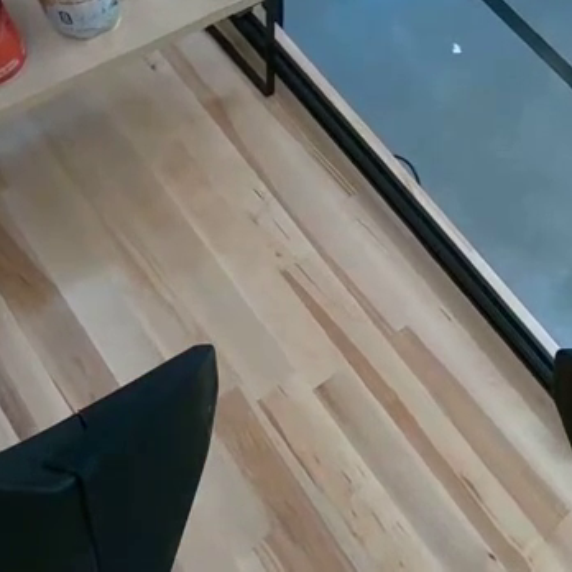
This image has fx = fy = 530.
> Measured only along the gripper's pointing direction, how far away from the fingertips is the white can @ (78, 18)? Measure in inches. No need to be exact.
14 in.
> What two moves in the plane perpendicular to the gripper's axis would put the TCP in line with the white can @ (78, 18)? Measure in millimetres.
Move 218 mm to the left and 98 mm up.
